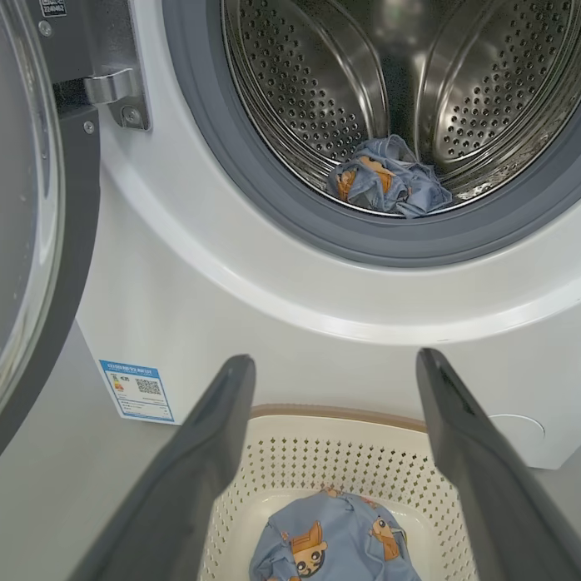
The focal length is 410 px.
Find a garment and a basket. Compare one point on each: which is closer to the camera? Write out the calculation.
Garment: pixel (331, 548), depth ≈ 38.8 cm
Basket: pixel (309, 454), depth ≈ 48.7 cm
Compare the depths: 38.8 < 48.7
Answer: garment
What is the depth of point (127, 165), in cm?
33.2
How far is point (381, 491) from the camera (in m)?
0.497
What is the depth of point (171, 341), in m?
0.445
